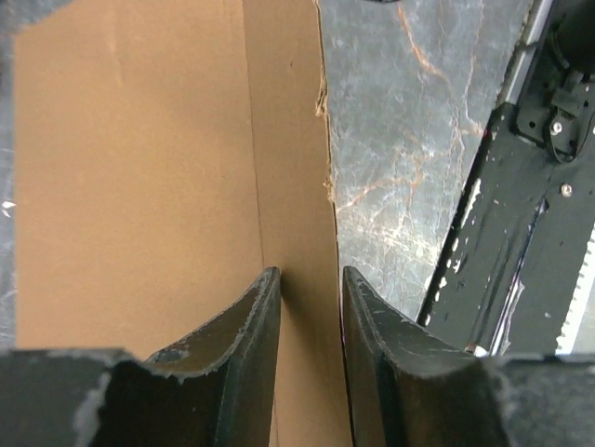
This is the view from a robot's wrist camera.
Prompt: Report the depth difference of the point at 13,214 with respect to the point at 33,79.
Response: 0.057 m

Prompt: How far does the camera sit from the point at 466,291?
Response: 0.328 m

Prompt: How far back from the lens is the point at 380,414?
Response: 0.062 m

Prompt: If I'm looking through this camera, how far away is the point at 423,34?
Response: 0.352 m

